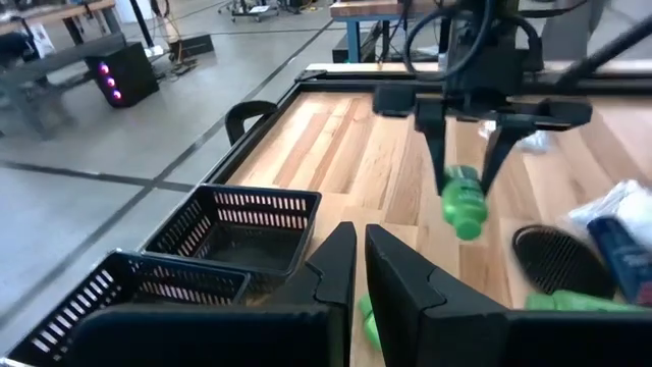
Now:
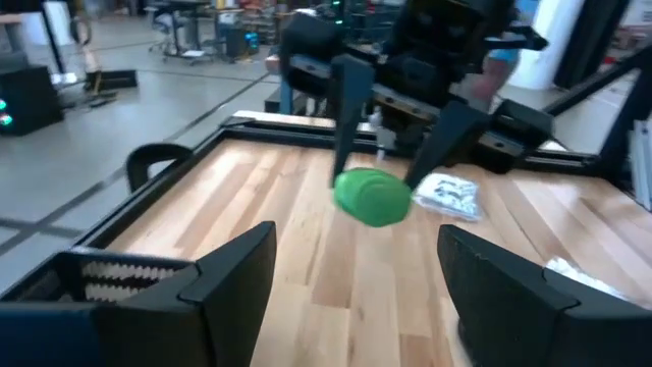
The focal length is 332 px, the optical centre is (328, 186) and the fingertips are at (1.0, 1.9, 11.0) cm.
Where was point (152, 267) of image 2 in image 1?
[260, 196]
